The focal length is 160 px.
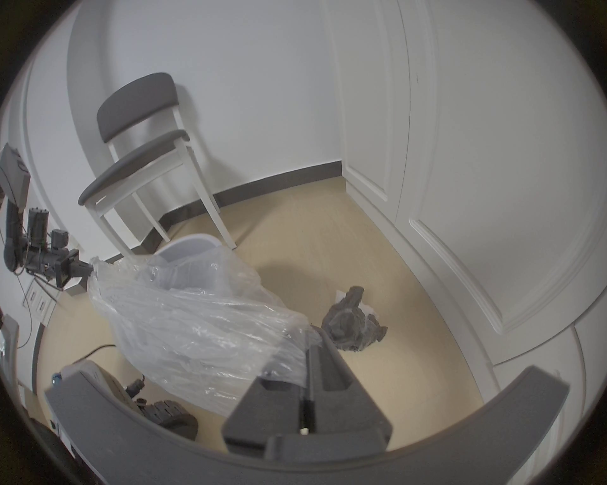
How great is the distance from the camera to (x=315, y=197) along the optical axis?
0.781m

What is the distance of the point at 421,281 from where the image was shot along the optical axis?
35.8cm

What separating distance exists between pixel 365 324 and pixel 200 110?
99.5 cm

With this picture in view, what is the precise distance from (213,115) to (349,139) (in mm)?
632

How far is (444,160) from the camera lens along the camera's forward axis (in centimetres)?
20.0

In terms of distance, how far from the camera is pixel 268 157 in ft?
2.576

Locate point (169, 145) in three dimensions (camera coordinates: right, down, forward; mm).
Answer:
(-349, -258, 313)

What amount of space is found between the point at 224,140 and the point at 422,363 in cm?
107.5

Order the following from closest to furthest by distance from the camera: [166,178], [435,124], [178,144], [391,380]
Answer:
[435,124] < [391,380] < [178,144] < [166,178]

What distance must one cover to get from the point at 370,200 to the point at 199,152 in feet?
2.728

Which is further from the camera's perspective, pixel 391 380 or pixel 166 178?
pixel 166 178

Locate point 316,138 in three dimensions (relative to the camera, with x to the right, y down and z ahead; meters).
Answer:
(0.069, -0.547, 0.760)

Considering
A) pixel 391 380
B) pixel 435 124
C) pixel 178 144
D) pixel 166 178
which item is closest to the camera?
pixel 435 124

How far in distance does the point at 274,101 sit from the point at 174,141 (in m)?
0.527

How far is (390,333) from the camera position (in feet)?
0.995

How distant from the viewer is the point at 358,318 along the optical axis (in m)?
0.221

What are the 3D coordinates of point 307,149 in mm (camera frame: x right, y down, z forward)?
(24, -498, 793)

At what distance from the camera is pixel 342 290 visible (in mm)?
405

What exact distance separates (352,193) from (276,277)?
0.490 m

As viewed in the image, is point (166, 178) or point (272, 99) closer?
point (272, 99)

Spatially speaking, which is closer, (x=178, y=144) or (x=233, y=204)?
(x=178, y=144)

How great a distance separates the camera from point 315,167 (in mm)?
869

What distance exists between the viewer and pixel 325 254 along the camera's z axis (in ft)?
1.659
